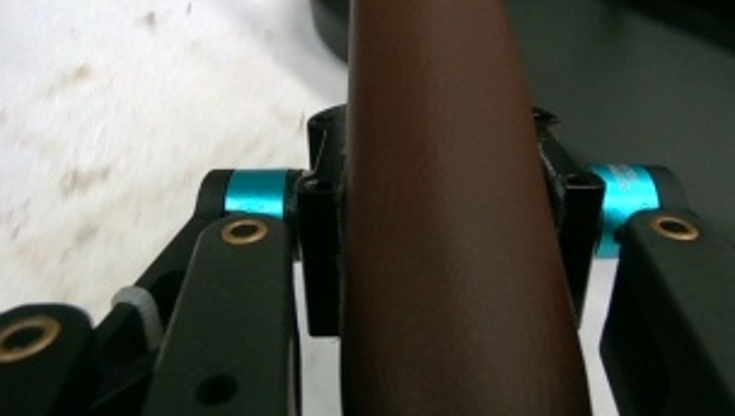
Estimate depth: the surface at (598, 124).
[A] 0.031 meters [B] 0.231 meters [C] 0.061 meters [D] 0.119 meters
B
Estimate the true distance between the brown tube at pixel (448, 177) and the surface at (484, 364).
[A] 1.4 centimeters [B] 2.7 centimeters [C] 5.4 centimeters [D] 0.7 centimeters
B
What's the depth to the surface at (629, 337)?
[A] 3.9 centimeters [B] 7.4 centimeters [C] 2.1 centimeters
B
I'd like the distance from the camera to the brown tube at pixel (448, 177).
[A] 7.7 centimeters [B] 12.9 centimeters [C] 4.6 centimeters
A
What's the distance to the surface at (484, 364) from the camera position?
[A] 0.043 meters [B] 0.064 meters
B
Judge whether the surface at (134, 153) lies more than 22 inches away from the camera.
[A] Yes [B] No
B
